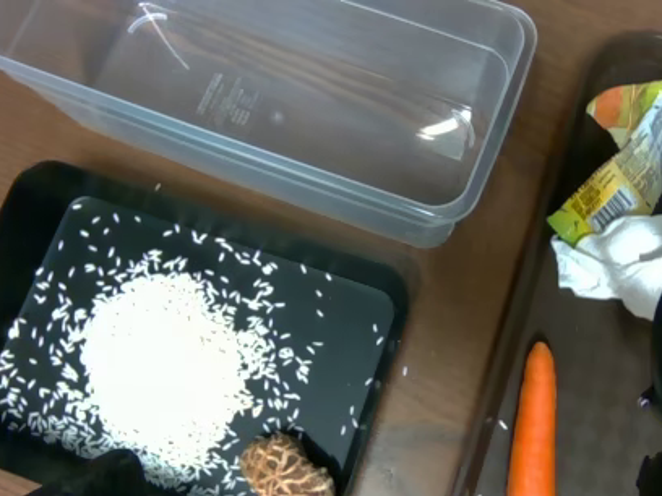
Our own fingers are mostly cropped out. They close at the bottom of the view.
- How far does the arm still need to advance before the fingertips are even with the orange carrot @ [531, 462]?
- 0.168 metres.
- How far apart sideways are the gripper tips and the crumpled white tissue @ [636, 268], and in what direction?
- 0.148 metres to the right.
- What forward distance along the gripper's pointing direction separates the fingertips from the crumpled white tissue @ [636, 268]?
- 0.227 metres.
- The gripper must shift which way to line up with the orange carrot @ [531, 462], left or right?
- Right.
